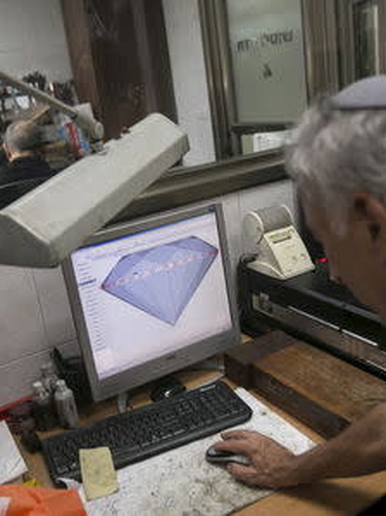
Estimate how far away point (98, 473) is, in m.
1.124
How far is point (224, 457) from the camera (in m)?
1.120
